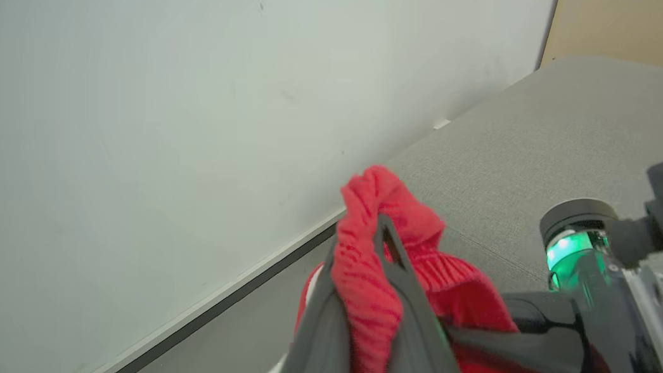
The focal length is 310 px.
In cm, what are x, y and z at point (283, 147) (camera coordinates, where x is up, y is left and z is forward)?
(8.5, 10.2, 68.8)

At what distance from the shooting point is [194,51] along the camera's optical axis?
512mm

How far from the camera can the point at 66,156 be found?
46.2 cm

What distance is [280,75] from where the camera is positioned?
62.0 centimetres

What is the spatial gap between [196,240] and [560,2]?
1457 mm

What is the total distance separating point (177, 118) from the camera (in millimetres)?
536

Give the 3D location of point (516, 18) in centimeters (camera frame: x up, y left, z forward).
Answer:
(62.5, -68.7, 109.5)

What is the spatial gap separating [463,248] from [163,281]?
1.878ft

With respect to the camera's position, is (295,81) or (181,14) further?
(295,81)

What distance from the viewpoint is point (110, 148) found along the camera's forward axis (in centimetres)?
49.3

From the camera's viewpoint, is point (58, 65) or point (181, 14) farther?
point (181, 14)

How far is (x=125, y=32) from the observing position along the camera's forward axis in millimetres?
451

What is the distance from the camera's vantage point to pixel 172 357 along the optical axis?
70.7cm

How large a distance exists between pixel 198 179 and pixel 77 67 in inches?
9.36

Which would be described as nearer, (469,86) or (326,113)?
(326,113)

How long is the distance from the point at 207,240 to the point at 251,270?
0.159 metres

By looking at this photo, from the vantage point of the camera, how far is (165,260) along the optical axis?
0.616 m

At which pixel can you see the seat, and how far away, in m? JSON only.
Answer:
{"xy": [555, 134], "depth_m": 0.579}

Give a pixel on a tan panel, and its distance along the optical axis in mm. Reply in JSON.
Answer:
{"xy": [650, 0], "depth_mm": 853}
